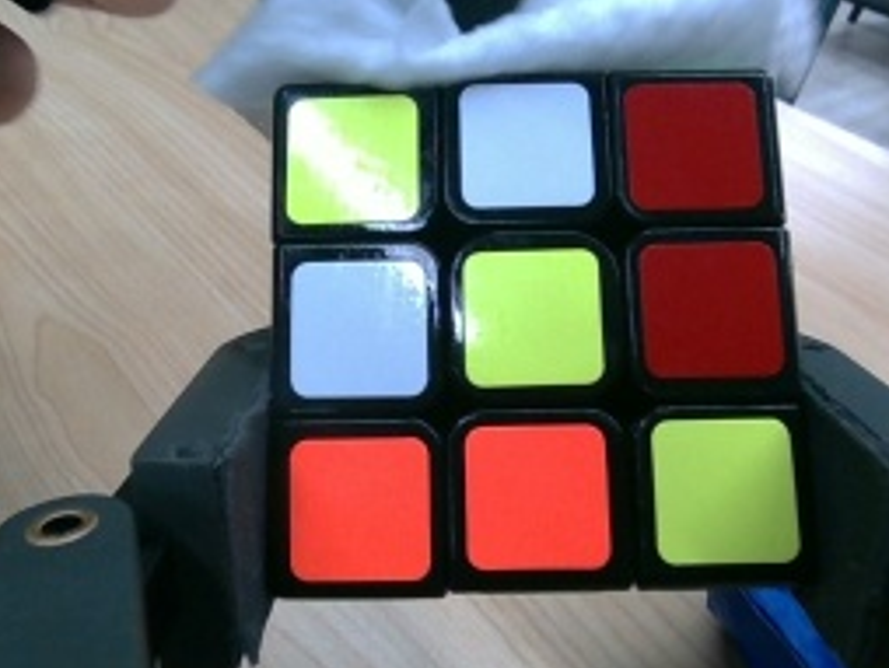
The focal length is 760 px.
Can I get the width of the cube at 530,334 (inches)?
Around 2in across.

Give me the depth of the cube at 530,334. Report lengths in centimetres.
Depth: 8cm.

